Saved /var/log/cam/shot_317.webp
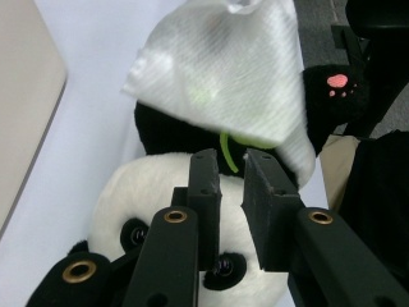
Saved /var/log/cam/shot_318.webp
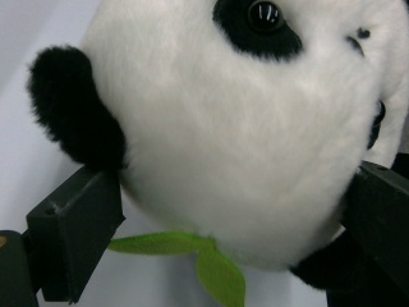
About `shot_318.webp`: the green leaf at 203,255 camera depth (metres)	0.096
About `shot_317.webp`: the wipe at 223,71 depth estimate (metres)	0.159
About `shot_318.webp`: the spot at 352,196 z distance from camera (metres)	0.084
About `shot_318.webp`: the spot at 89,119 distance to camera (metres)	0.075
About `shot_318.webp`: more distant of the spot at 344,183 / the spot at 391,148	spot at 391,148
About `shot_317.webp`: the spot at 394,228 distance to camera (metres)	0.332
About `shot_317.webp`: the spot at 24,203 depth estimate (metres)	0.262
